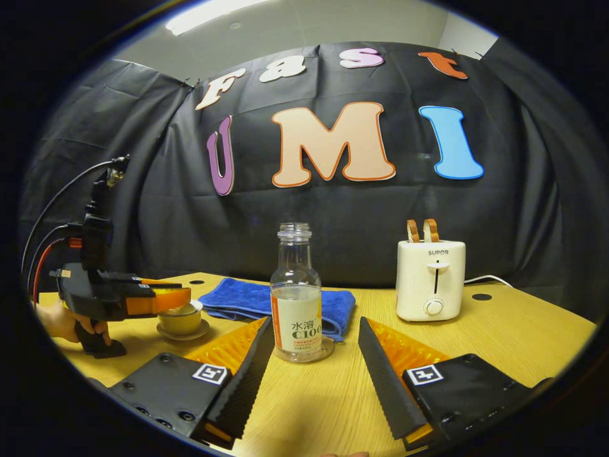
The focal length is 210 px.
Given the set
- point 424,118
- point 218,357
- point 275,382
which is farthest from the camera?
point 424,118

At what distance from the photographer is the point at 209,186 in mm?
757

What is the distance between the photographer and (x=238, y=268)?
72.6cm

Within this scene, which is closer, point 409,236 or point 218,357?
point 218,357

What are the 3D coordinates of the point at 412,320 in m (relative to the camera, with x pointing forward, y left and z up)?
(0.309, -0.204, -0.202)

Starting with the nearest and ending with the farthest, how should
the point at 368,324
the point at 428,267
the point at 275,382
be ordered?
the point at 368,324, the point at 275,382, the point at 428,267

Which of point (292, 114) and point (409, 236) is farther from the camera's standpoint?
point (292, 114)

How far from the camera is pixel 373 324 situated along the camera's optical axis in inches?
4.89

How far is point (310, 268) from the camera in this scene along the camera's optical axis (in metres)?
0.239

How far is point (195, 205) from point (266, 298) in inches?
23.82

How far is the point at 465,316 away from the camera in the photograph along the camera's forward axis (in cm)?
27.8

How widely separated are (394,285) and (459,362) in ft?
1.814

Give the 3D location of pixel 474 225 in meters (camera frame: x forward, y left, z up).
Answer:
(0.427, -0.484, 0.013)

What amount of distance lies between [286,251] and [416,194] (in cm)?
44.4

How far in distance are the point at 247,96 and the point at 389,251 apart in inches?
36.82

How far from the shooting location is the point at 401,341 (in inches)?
3.76

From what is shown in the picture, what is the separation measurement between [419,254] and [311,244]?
0.356m

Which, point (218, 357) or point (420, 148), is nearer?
point (218, 357)

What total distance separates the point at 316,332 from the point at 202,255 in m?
0.722

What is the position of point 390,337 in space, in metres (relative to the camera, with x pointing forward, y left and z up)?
(0.103, -0.054, -0.080)

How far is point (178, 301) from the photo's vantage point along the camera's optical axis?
0.248 meters

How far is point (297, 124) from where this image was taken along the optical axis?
0.590 metres

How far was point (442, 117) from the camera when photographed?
1.468 ft
